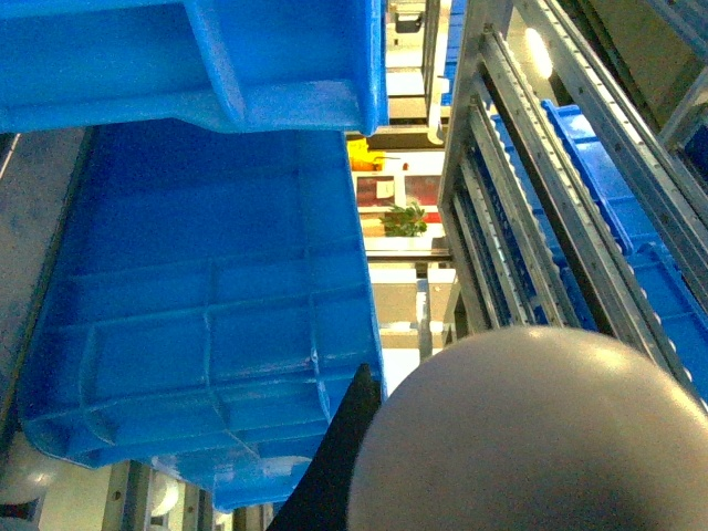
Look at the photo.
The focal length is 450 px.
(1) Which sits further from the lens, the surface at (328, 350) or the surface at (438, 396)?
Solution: the surface at (328, 350)
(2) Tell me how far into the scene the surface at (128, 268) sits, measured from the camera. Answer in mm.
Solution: approximately 227 millimetres
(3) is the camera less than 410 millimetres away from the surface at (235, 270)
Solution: yep
